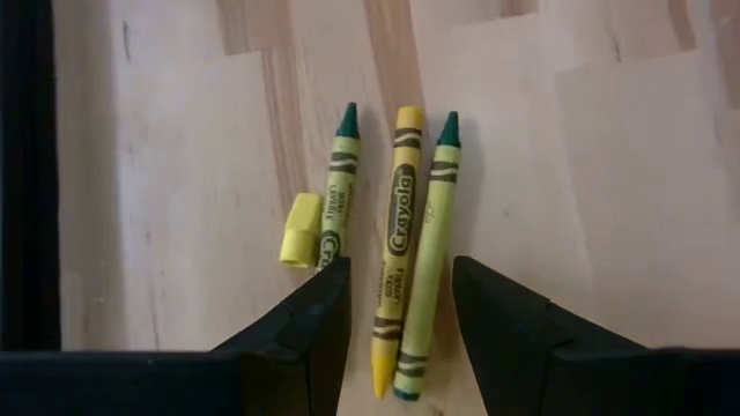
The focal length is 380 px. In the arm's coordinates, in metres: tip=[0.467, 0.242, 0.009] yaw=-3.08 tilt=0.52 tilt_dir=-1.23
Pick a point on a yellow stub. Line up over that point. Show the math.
Yellow stub: at (300, 227)
Spot straight below the gripper: (408, 275)
Error right in the image ≈ -0.034 m
Error up in the image ≈ 0.016 m
Image right, in the arm's axes = (cos(yaw), sin(yaw)) = (cos(-3.08), sin(-3.08)) = (-0.998, -0.062)
Image up, in the arm's axes = (-sin(yaw), cos(yaw)) = (0.062, -0.998)
Move = error right × image right + error up × image up = -0.034 × (-0.998, -0.062) + 0.016 × (0.062, -0.998) = (0.035, -0.014) m
Goal = tip + move = (0.467, 0.242) + (0.035, -0.014) = (0.502, 0.228) m
Length of the move = √(0.035² + (-0.014)²) = 0.038 m
Lined up to begin with (within 0.02 m)? 0.038 ≥ 0.02, so no
